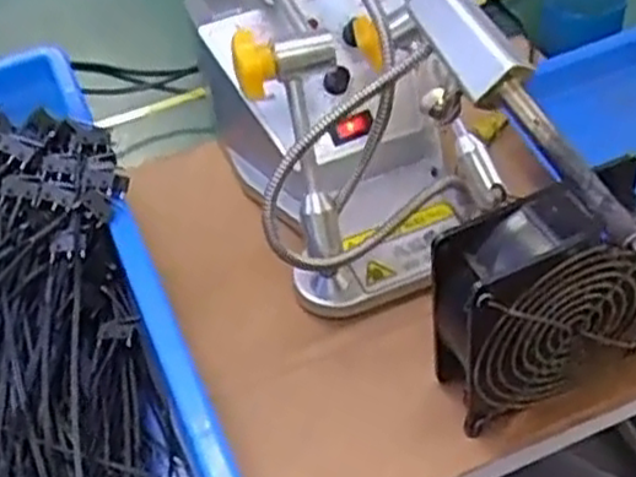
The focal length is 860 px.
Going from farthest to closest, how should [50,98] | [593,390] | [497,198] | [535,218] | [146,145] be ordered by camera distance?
[146,145] > [50,98] > [497,198] > [593,390] > [535,218]

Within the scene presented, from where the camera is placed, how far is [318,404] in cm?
48.5

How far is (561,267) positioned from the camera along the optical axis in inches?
15.07

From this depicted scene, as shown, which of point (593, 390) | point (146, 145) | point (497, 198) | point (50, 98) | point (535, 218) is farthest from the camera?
point (146, 145)

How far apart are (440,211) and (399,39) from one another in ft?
0.365

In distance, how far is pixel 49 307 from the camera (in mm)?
471

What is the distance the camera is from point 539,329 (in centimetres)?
41.1

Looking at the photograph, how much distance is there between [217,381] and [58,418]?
91 mm

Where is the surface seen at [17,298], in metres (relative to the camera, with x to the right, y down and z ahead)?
(-0.161, 0.032, 0.467)

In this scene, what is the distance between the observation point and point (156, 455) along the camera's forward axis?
46.4 centimetres

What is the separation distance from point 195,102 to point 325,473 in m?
0.342

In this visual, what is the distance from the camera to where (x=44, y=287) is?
473mm

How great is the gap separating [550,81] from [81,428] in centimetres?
37.6

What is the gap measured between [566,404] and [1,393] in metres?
0.292

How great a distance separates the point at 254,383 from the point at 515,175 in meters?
0.214

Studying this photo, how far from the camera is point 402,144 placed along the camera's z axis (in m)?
0.583

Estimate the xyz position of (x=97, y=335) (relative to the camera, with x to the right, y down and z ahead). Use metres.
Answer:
(-0.122, 0.054, 0.480)

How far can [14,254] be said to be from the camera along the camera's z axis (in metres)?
0.471

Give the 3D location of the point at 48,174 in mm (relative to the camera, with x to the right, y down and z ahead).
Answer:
(-154, -37, 493)

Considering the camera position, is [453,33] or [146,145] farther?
[146,145]

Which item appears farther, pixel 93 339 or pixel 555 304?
pixel 93 339

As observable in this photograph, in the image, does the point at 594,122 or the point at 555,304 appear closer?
the point at 555,304

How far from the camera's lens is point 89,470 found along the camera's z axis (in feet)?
1.402
